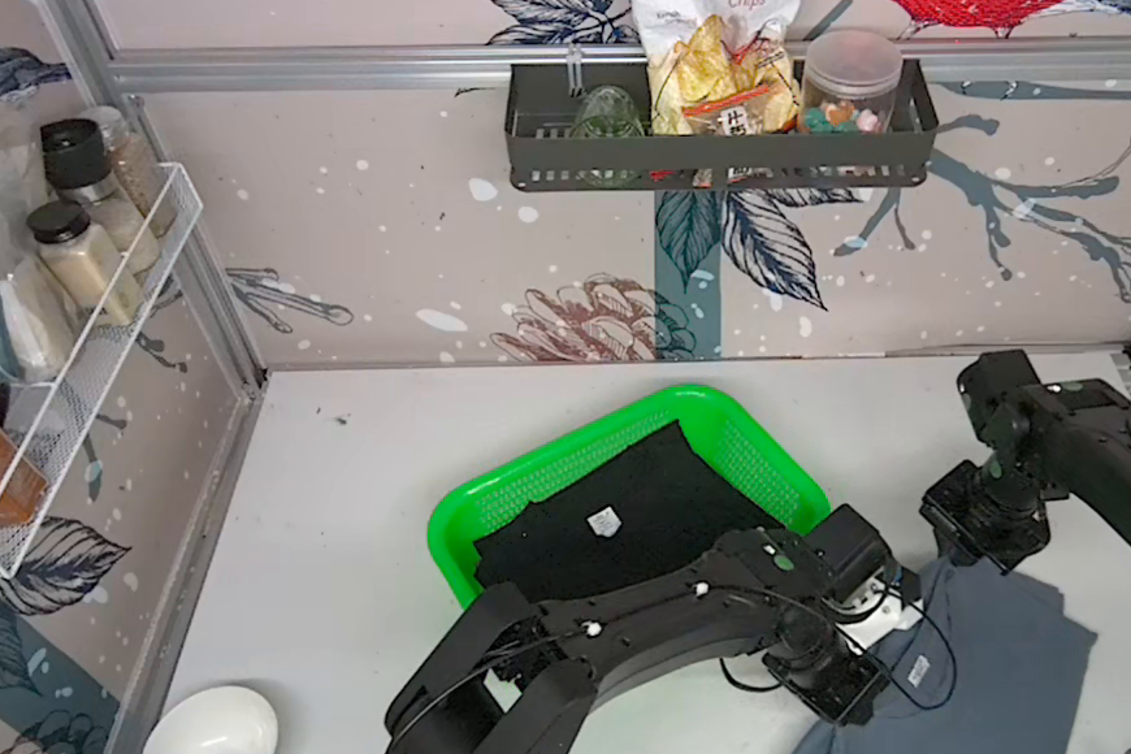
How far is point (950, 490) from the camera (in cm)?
87.7
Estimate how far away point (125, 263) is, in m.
0.813
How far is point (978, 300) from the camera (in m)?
1.243
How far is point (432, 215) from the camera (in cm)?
112.3
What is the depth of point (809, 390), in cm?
122.7
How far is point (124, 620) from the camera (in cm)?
101.0
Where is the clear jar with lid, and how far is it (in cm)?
(856, 74), 82.9 cm
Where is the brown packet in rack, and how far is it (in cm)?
(1, 485), 65.6 cm
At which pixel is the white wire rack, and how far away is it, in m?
(130, 278), 0.824 m
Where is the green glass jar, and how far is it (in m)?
(610, 108), 0.913 m
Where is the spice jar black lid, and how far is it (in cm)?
(76, 150), 79.9 cm
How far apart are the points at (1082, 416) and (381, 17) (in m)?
0.751
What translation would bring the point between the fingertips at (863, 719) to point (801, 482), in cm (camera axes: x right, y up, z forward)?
-3.7, 21.3, 12.7
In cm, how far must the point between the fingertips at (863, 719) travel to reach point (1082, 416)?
35.1
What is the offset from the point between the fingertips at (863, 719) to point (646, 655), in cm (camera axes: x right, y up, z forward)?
-19.9, 12.5, -29.2
